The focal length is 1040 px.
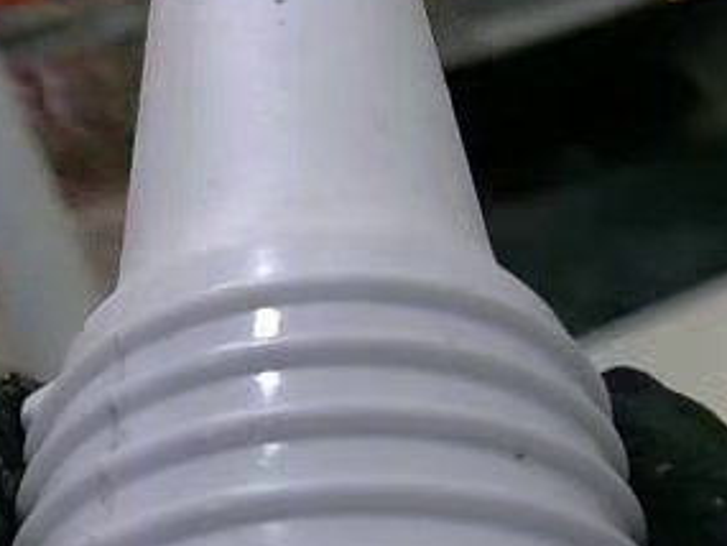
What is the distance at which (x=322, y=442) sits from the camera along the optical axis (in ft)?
0.203

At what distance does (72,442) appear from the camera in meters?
0.069

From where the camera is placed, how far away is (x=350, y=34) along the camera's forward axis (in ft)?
0.297

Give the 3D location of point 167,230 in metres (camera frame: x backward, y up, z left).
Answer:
(-0.080, 0.003, 0.016)

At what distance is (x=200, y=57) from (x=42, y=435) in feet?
0.118

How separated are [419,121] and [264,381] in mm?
33

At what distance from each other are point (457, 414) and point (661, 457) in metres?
0.024

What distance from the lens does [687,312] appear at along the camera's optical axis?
1.407ft

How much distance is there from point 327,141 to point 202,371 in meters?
0.024

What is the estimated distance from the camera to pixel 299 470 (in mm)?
60

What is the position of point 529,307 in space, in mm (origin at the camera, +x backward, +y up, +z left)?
(-74, -3, -11)

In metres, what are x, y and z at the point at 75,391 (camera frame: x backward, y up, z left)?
(-0.073, -0.009, 0.021)

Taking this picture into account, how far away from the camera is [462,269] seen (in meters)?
0.072

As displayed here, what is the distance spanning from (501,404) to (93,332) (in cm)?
2.9

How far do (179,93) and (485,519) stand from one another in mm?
48

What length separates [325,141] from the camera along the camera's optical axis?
81mm

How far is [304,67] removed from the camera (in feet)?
0.284

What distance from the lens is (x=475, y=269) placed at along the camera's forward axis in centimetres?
7.3
